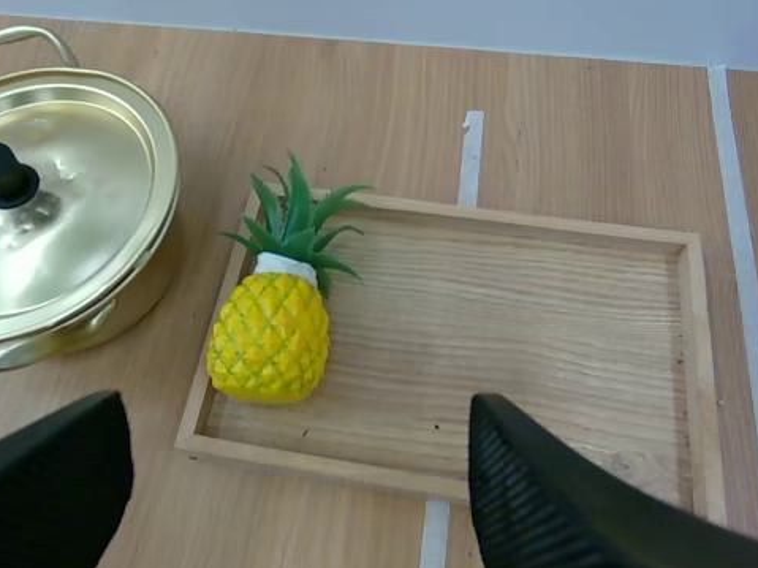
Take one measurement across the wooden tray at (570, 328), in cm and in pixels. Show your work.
Actual span ≈ 15.8 cm
Opposite edges: (447, 500), (482, 211)
Span in the image = √((482 - 447)² + (500 - 211)²) = 291 px
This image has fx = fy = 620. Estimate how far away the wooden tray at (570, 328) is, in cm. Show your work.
Distance = focal length × actual span / span in the image = 620 × 15.8 / 291 = 33.7 cm
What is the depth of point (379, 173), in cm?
40.1
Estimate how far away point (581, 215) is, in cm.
37.8
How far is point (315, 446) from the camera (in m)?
0.314
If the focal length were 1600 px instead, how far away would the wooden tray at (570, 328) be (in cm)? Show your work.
Distance = focal length × actual span / span in the image = 1600 × 15.8 / 291 = 86.9 cm
